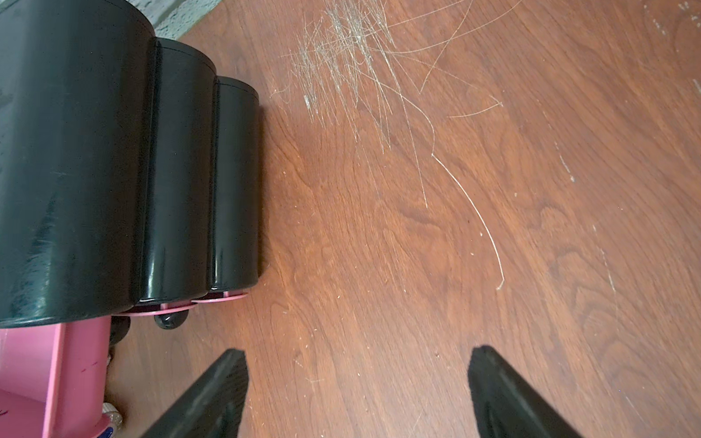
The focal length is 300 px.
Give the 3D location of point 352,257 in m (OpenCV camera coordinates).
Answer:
(0.002, 0.032, 0.275)

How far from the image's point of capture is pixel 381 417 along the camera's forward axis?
255 mm

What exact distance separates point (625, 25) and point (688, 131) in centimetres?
8.1

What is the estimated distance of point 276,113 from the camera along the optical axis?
323 mm

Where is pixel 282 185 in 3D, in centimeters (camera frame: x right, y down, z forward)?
(-7.1, -3.4, 31.3)

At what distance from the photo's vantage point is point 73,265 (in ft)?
0.559

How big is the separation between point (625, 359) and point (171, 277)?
1.016ft

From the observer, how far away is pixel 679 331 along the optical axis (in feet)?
0.584

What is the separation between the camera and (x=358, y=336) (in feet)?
0.880

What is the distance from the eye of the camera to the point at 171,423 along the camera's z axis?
0.070 metres

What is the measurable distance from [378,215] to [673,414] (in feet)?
0.728

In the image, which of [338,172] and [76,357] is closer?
[76,357]

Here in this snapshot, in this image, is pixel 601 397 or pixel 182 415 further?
pixel 601 397

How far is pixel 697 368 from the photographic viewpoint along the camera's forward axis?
174 mm

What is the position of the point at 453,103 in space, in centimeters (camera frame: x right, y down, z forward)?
(8.8, -9.2, 24.3)

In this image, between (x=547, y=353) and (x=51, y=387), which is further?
(x=547, y=353)

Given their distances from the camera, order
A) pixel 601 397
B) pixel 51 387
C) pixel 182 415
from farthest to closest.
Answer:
1. pixel 601 397
2. pixel 51 387
3. pixel 182 415

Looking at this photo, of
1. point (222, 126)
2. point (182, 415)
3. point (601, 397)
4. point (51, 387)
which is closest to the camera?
point (182, 415)

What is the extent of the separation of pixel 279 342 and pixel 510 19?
0.340 metres

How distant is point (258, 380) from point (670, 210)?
1.174 feet

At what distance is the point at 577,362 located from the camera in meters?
0.199

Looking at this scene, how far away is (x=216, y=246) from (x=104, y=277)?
8.9 centimetres

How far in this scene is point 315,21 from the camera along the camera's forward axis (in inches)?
12.17
